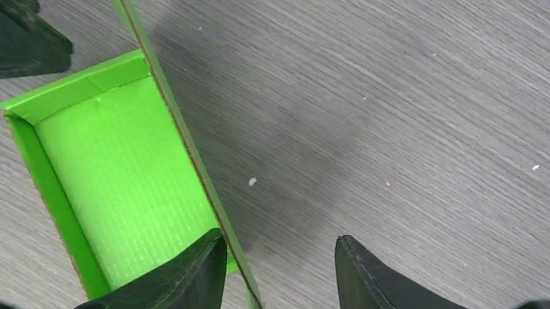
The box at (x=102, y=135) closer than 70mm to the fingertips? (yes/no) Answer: no
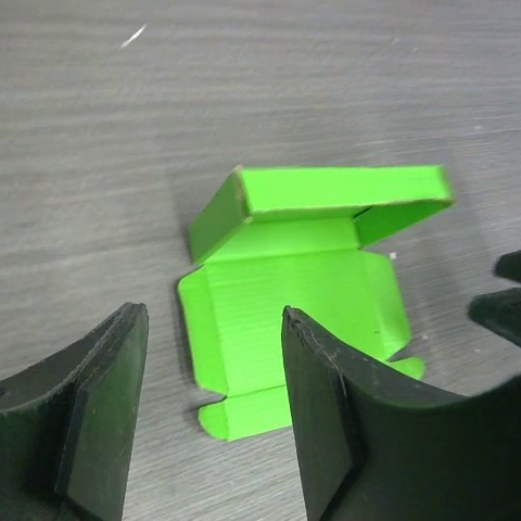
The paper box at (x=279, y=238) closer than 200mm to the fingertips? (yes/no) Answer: yes
